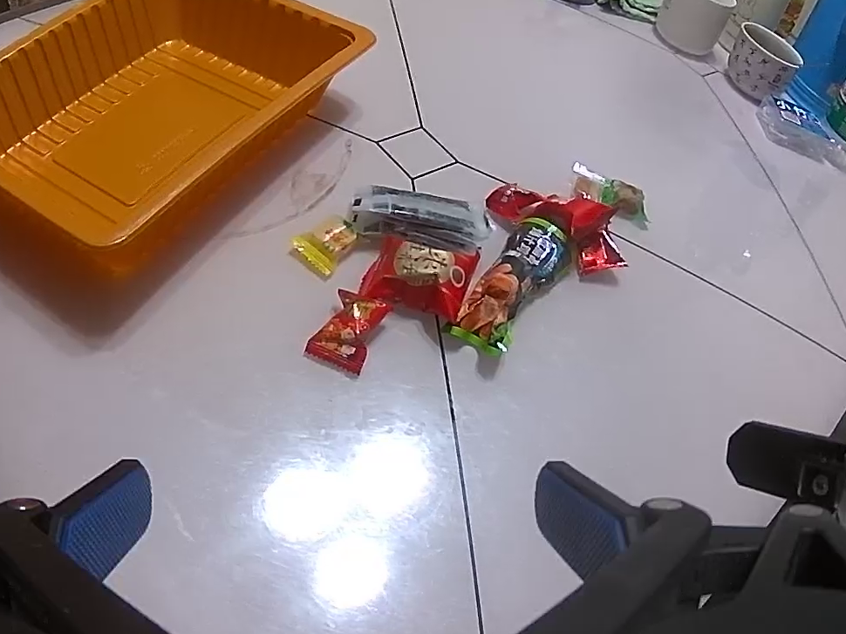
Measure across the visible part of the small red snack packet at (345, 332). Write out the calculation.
True size ≈ 4.2 cm
Edge pixels: (331, 363), (362, 296)
Size in pixels = √((362 - 331)² + (363 - 296)²) = 74 px
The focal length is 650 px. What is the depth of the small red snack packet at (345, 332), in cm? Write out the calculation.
Depth = focal length × true size / size in pixels = 650 × 4.2 / 74 = 36.9 cm
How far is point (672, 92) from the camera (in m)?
0.607
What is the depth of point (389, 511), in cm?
32.3
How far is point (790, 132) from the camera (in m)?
0.577
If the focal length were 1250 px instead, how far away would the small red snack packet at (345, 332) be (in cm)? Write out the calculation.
Depth = focal length × true size / size in pixels = 1250 × 4.2 / 74 = 70.9 cm
